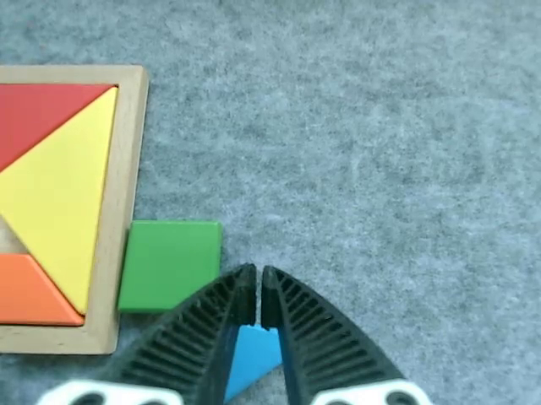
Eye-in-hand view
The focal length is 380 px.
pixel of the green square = column 170, row 264
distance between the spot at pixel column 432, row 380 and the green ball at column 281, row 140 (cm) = no green ball visible
